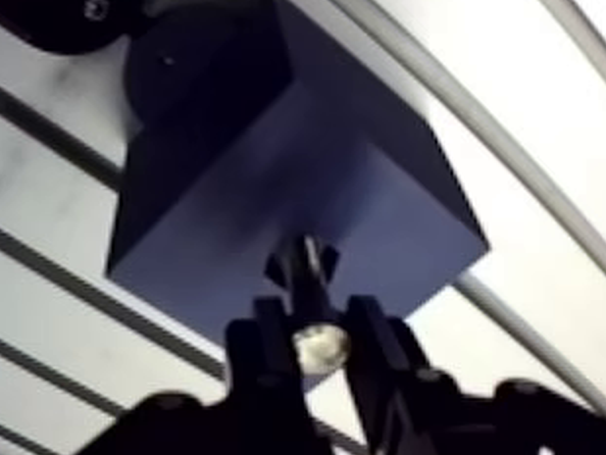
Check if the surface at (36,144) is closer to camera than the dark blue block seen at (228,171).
no
